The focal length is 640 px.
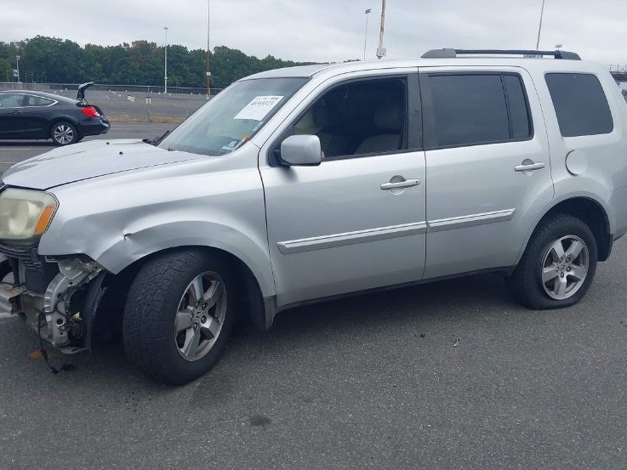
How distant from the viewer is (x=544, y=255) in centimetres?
487

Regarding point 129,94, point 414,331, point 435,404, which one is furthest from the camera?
point 129,94

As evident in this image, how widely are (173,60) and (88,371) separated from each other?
80.4m

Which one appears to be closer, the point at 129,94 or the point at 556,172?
the point at 556,172

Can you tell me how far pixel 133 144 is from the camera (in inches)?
186

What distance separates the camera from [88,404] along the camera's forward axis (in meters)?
3.45

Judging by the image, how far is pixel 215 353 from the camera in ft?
12.6

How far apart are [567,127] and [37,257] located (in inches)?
151

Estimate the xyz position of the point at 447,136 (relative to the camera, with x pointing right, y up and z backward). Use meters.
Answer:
(0.93, 0.68, -4.45)

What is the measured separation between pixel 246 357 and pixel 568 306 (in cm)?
267

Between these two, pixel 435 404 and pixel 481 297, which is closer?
pixel 435 404

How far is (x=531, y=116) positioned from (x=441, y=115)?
799 mm

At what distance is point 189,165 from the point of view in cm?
368

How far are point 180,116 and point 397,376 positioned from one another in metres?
35.2

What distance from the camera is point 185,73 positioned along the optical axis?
77.5 metres

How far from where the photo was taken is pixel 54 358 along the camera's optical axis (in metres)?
4.00

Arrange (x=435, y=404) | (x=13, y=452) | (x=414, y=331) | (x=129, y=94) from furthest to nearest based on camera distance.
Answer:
(x=129, y=94), (x=414, y=331), (x=435, y=404), (x=13, y=452)

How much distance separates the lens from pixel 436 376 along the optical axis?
152 inches

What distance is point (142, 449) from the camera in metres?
3.04

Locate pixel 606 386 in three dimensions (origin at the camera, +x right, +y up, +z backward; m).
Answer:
(1.71, -0.88, -3.78)

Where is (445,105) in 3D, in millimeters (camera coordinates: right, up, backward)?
(922, 905, -4502)

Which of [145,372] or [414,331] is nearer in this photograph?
[145,372]

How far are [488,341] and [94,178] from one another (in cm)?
277
